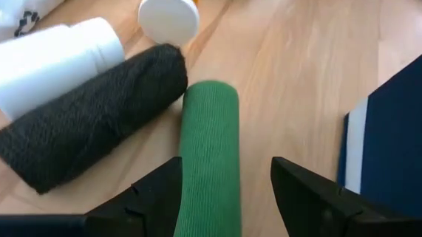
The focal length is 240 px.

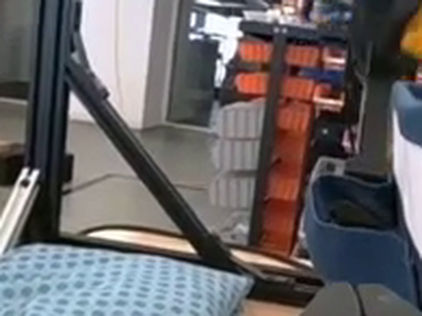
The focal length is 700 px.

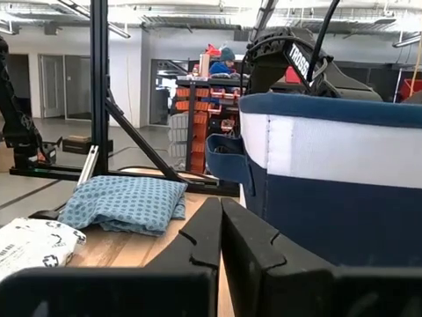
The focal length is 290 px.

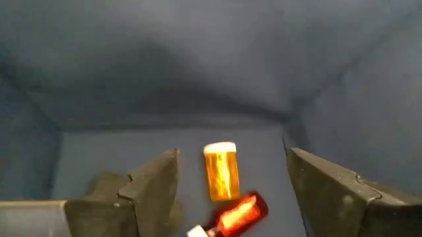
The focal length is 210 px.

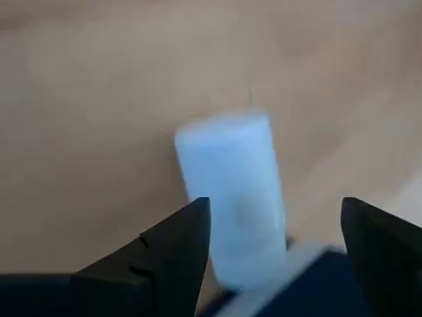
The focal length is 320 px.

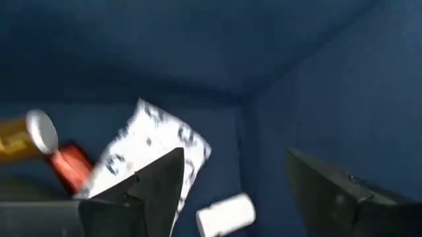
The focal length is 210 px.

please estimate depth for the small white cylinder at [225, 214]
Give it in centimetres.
Looks like 25.9 cm.
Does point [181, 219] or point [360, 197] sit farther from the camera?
That's point [181, 219].
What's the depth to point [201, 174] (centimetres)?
Close to 28.5 cm.
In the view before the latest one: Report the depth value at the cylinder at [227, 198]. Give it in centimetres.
That's 13.6 cm.
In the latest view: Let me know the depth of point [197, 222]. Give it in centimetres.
26.2 cm from the camera.
